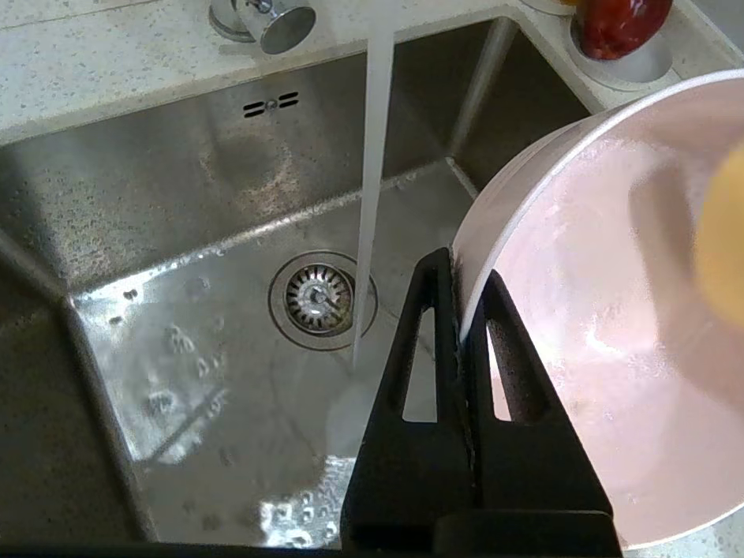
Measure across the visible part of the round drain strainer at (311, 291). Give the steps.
Actual size ≈ 11.1 cm
Endpoints: (310, 348), (313, 252)
Size in pixels = √((313 - 310)² + (348 - 252)²) = 96 px
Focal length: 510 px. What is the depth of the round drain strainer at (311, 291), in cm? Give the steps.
Depth = focal length · actual size / size in pixels = 510 · 11.1 / 96 = 59.0 cm
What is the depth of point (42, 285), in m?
0.46
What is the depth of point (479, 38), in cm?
49.7
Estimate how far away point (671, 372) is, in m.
0.18
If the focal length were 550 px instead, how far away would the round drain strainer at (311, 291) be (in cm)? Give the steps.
Depth = focal length · actual size / size in pixels = 550 · 11.1 / 96 = 63.6 cm
